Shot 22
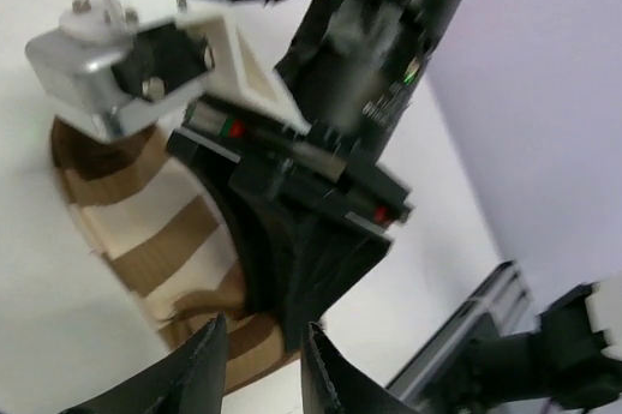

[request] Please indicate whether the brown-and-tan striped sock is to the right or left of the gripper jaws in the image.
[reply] Left.
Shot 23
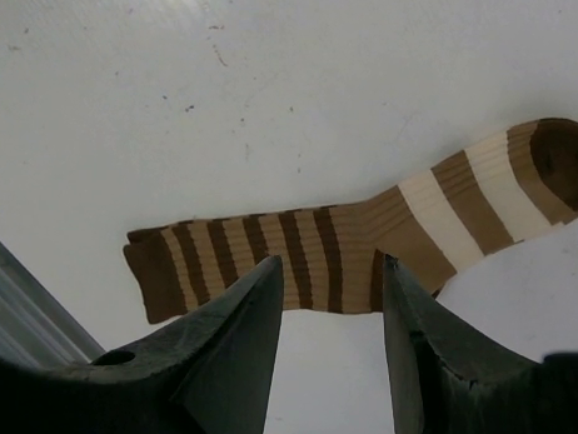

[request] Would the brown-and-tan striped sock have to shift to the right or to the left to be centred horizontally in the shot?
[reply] Left.
